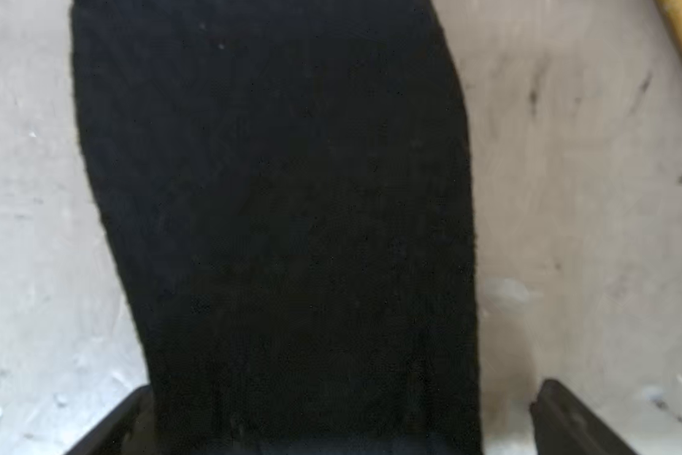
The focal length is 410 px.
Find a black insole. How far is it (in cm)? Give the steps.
Pixel: (272, 113)
Opposite edges: (87, 171), (468, 151)
Apparent size = sqrt((468 - 87)^2 + (171 - 151)^2) = 382 px
Actual size: about 8.2 cm
Depth = focal length * actual size / apparent size = 410 * 8.2 / 382 = 8.8 cm
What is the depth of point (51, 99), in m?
0.091
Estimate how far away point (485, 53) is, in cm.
9.2
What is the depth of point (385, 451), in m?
0.095
